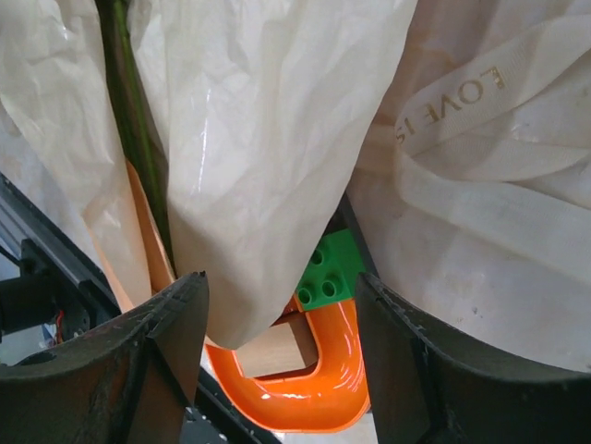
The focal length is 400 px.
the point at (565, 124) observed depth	14.8 centimetres
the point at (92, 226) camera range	25.8 centimetres
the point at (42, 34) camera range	26.2 centimetres
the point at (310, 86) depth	17.2 centimetres
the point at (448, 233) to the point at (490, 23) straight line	8.7 centimetres
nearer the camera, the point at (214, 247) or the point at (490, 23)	the point at (490, 23)
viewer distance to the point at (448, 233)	18.2 centimetres
